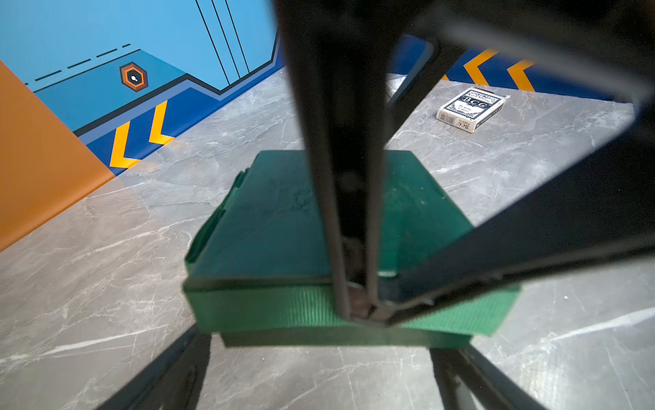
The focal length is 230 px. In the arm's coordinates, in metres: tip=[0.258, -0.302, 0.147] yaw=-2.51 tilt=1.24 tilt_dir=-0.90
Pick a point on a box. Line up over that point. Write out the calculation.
Box: at (467, 111)
Spot straight below the gripper: (320, 331)
Offset right in the image ≈ 0.232 m
Offset up in the image ≈ 0.329 m
Image right, in the arm's axes = (cos(yaw), sin(yaw)) = (cos(-2.51), sin(-2.51)) = (-0.807, -0.590)
Image up, in the arm's axes = (-sin(yaw), cos(yaw)) = (0.590, -0.807)
Move = offset right × image right + offset up × image up = 0.232 × (-0.807, -0.590) + 0.329 × (0.590, -0.807) = (0.007, -0.402) m
New position = tip + move = (0.258, -0.302) + (0.007, -0.402) = (0.265, -0.704) m
Length of the move = √(0.007² + (-0.402)²) = 0.402 m
Lined up before the move (within 0.02 m)? 0.402 ≥ 0.02, so no
